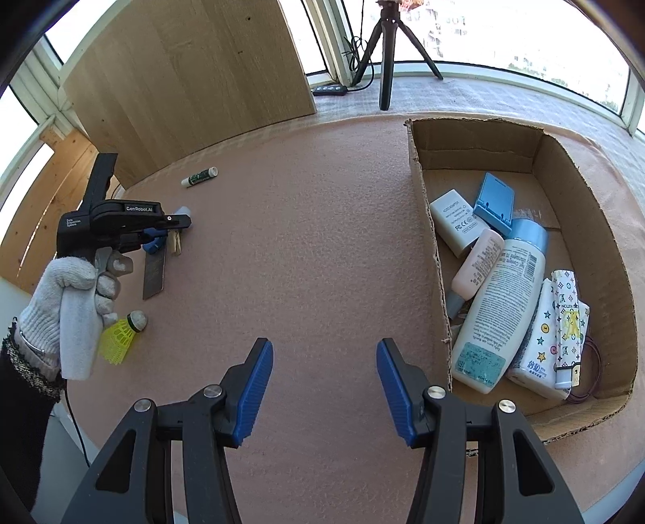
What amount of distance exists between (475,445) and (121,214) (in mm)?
352

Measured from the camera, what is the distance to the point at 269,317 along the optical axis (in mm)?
215

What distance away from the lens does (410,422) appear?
0.066 meters

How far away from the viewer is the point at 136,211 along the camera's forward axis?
189 millimetres

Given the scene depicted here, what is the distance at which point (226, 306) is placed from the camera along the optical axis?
23.2 centimetres

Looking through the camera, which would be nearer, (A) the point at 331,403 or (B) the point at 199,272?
(A) the point at 331,403

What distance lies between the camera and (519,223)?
6.11 inches

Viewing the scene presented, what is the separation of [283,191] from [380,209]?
118 millimetres

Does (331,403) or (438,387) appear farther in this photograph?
(331,403)

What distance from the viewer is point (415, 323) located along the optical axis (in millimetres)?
179

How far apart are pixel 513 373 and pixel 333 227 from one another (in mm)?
198

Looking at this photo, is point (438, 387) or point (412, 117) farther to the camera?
point (412, 117)

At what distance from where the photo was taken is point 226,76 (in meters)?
0.286

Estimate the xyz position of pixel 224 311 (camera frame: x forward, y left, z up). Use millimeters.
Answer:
(230, 98, -31)

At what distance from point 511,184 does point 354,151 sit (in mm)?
191

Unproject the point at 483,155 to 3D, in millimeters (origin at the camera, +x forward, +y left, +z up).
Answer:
(198, -168, 130)

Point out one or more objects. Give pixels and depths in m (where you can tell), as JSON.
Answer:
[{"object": "tripod", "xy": [389, 44]}, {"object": "wooden board", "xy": [194, 73]}, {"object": "cardboard box", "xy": [435, 258], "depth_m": 0.129}, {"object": "yellow shuttlecock", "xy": [121, 337], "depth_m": 0.227}]

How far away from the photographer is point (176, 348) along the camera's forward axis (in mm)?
229
